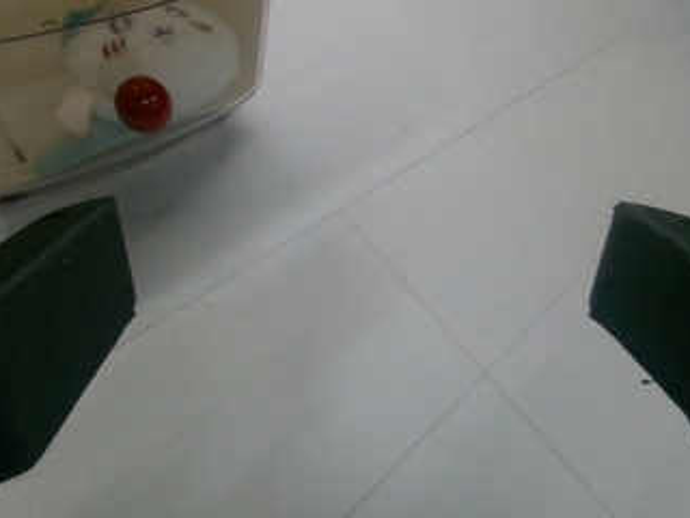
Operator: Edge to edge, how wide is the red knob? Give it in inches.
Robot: Close to 0.6 inches.
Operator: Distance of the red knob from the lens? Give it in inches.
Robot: It's roughly 5.6 inches from the lens.
